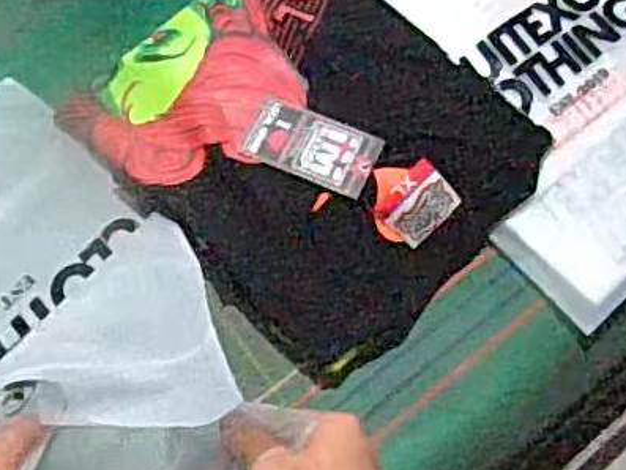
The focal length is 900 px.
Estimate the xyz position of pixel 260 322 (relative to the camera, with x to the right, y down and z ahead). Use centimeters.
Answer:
(-3.4, 5.6, 59.1)

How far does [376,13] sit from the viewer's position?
666 mm

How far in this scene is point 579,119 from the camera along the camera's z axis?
0.635 metres

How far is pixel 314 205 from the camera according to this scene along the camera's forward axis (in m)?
0.607

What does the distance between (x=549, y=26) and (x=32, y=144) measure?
15.28 inches

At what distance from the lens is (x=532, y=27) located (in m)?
0.665

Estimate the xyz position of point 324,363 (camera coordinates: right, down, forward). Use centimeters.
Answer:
(0.7, 8.0, 57.8)

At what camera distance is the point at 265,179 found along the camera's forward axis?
2.008 feet

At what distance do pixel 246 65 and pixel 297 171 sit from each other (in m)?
0.094

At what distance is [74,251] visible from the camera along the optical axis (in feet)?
1.993

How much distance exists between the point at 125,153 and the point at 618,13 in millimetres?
382

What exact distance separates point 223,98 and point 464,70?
176 millimetres

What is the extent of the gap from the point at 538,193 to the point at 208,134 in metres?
0.231

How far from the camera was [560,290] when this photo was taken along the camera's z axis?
59.4 cm

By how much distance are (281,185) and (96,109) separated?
14.4cm

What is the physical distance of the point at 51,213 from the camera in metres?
0.615

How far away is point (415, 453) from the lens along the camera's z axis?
0.561 metres

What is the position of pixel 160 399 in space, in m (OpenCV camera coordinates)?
(-0.076, 0.081, 0.456)

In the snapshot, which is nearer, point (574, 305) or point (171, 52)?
point (574, 305)
